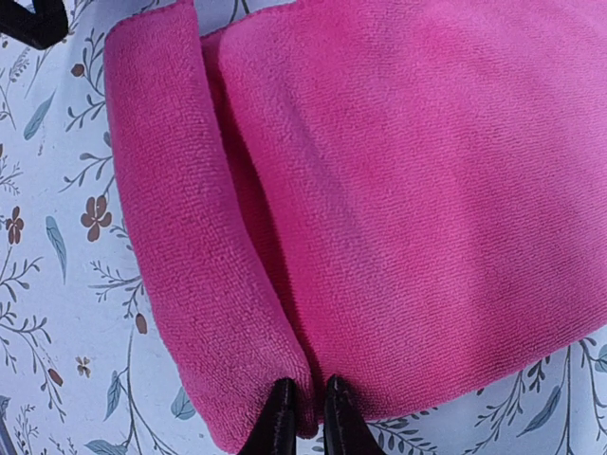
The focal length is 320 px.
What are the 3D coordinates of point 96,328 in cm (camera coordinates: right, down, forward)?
(-9.0, 4.4, 11.4)

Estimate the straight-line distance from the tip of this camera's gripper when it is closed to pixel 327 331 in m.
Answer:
0.022

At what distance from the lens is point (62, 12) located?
8.2cm

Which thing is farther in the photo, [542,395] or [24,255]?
[24,255]

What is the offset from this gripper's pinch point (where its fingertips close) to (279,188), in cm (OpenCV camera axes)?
(-0.9, -6.3, 0.1)

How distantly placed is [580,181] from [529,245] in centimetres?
3.5

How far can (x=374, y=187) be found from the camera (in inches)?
3.69

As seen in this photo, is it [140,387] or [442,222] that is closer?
[442,222]

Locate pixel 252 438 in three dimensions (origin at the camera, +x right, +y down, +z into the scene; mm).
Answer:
(-12, 48, 61)

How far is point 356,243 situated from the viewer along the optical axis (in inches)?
3.59

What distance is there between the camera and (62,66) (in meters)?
0.122

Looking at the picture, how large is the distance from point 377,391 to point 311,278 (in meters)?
0.040

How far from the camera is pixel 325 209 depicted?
92 mm

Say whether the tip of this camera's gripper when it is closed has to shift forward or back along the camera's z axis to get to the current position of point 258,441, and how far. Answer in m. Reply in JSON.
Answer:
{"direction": "back", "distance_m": 0.033}

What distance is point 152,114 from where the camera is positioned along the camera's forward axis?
0.285 ft

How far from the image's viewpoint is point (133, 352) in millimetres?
112

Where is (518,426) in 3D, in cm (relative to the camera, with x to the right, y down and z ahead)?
(9.2, 8.6, 9.9)

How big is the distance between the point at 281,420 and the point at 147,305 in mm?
73

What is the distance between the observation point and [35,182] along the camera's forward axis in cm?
12.0

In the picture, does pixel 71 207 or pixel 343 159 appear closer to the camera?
pixel 343 159

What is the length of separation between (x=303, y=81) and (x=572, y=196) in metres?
0.102

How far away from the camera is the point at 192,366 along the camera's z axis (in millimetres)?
86

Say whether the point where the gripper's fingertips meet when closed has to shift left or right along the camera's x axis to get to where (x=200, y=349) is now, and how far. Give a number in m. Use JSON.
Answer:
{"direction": "left", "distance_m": 0.031}

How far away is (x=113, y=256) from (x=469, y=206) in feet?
0.432

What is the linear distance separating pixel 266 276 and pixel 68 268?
0.319 feet
